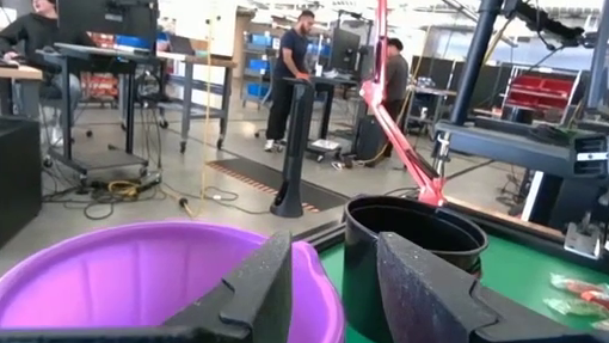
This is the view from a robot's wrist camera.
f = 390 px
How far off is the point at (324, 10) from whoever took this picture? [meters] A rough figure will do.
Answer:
~5.3 metres.
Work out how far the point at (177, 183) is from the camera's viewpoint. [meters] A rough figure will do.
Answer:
~3.2 metres.
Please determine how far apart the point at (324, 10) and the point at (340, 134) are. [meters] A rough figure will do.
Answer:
~1.7 metres.
